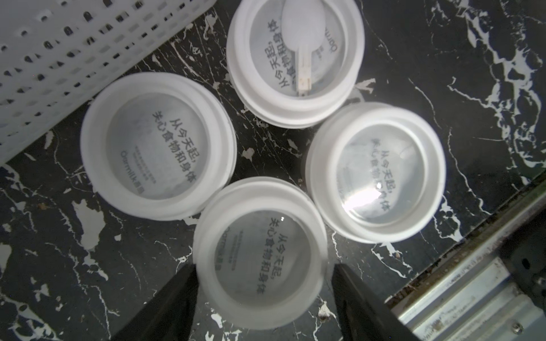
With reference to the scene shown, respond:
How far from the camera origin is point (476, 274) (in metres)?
0.184

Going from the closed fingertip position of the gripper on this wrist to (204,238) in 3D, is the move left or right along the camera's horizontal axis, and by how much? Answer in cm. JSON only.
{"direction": "left", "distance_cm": 2.9}

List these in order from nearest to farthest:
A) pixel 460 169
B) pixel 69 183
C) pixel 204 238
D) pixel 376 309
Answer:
pixel 376 309 → pixel 204 238 → pixel 69 183 → pixel 460 169

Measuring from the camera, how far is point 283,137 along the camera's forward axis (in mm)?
167

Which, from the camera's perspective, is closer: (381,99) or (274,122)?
(274,122)

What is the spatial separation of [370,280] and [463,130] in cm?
15.8

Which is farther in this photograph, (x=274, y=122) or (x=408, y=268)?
(x=408, y=268)

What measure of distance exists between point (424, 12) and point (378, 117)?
0.514 feet

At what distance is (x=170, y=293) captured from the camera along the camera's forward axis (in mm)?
73

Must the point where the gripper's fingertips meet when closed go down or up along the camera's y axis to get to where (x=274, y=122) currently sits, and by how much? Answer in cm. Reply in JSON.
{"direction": "up", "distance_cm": 7.2}

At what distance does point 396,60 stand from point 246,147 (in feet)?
0.502

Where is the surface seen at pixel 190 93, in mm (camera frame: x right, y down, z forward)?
(-38, -34, 96)

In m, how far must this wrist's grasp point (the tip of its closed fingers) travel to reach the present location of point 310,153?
0.063

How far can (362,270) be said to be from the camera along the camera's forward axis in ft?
0.583

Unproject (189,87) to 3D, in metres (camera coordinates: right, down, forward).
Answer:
(-0.039, -0.037, 0.096)

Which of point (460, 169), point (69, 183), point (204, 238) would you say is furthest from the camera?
point (460, 169)

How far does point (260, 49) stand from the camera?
0.098m

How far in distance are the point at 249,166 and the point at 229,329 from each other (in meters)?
0.139

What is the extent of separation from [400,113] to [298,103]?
0.051m

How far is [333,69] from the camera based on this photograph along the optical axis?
0.098 meters

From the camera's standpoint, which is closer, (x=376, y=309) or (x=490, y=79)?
(x=376, y=309)

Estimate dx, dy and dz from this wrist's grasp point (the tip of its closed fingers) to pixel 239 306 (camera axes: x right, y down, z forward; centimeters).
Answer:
(-1.3, 1.1, -0.6)

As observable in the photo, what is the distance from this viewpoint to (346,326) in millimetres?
82

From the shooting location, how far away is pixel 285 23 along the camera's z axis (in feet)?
0.320

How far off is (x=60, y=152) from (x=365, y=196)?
9.10 inches

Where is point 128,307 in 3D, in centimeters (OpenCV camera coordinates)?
(-12.0, 11.5, 16.6)

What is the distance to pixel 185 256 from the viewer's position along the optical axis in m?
0.166
